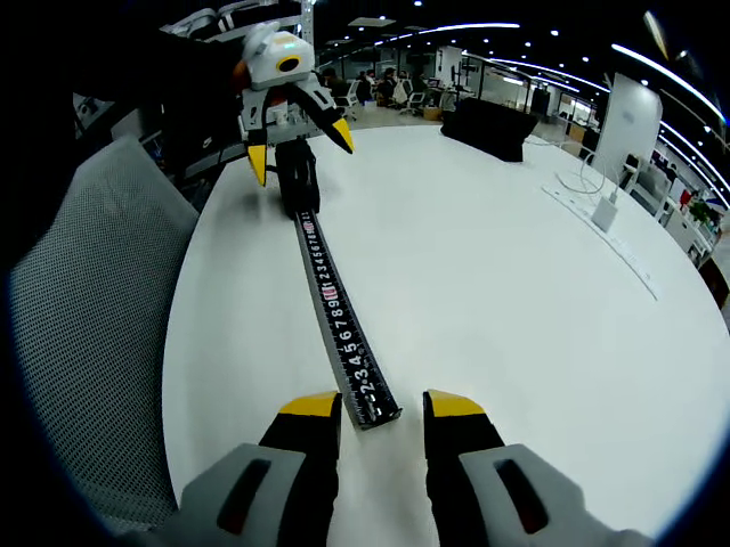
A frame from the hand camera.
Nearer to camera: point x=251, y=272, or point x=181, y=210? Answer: point x=251, y=272
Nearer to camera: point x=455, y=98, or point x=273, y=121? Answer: point x=273, y=121
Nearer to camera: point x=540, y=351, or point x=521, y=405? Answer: point x=521, y=405
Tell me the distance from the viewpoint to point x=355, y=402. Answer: 125 mm
